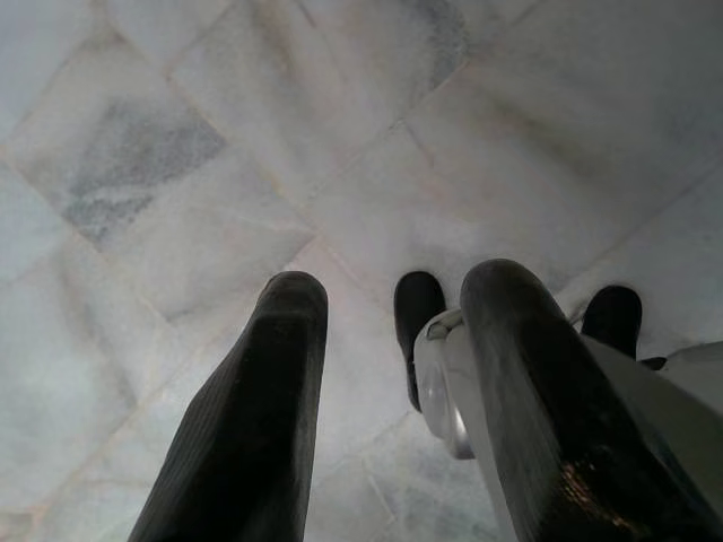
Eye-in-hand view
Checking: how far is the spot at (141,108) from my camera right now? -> Looks like 655mm.
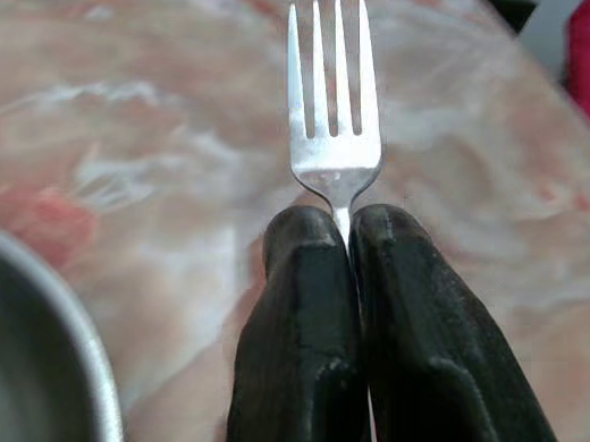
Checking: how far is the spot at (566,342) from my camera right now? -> Looks like 210mm.
